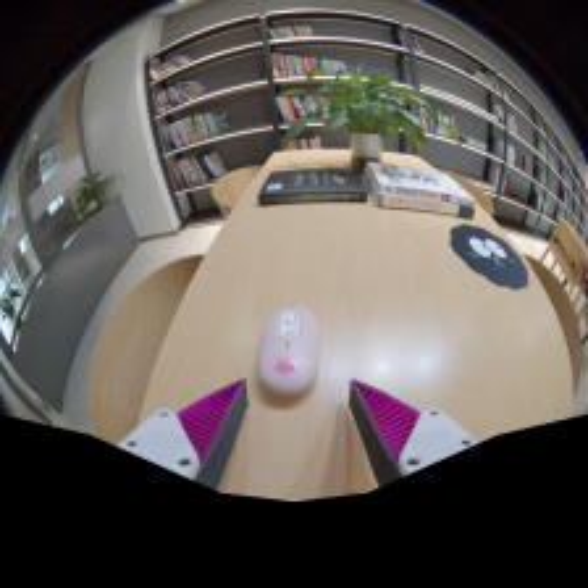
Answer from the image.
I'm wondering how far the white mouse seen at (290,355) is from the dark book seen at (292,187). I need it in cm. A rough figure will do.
Estimated: 42 centimeters.

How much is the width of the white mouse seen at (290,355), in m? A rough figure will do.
I'd estimate 0.05 meters.

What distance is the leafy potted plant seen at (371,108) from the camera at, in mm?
Estimated at 397 millimeters.

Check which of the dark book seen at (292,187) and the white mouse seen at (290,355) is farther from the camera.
That would be the dark book.

